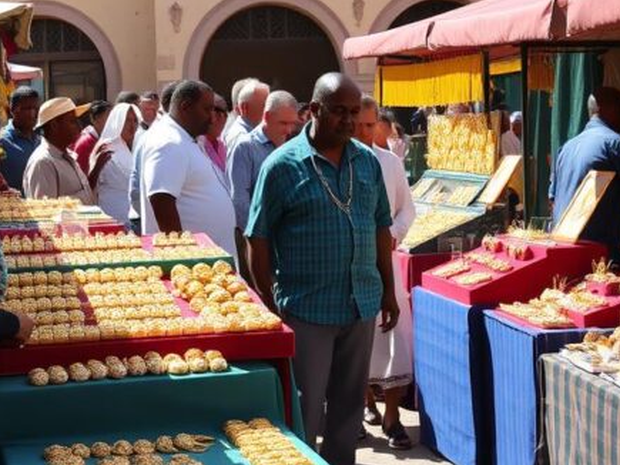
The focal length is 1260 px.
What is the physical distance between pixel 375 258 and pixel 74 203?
3361mm

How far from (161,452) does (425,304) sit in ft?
10.7

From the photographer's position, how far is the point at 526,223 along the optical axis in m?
7.10

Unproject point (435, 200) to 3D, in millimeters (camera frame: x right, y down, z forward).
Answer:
(888, -228, 8939)

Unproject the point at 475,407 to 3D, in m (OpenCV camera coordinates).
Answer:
(0.76, 0.80, 5.86)

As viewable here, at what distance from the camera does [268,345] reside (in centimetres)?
400

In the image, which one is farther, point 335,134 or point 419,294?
point 419,294

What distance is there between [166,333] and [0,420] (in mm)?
607

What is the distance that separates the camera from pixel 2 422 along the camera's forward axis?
3.62 m

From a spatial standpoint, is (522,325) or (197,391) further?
(522,325)

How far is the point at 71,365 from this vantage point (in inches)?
149

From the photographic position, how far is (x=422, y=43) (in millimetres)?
8414

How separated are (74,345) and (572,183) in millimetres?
3401

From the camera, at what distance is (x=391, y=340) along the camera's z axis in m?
6.91

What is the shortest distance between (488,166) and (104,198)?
2.66 metres

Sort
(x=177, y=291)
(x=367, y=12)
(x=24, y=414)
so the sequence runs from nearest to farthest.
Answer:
(x=24, y=414), (x=177, y=291), (x=367, y=12)

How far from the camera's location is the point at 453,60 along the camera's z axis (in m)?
8.94

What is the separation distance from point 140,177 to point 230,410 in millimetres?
3315

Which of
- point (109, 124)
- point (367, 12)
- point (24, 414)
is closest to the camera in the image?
point (24, 414)

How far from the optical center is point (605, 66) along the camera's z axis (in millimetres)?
9940

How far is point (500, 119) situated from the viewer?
28.1 ft

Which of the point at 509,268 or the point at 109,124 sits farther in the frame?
the point at 109,124

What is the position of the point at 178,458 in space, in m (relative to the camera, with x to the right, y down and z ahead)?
(-0.35, 0.60, 3.35)
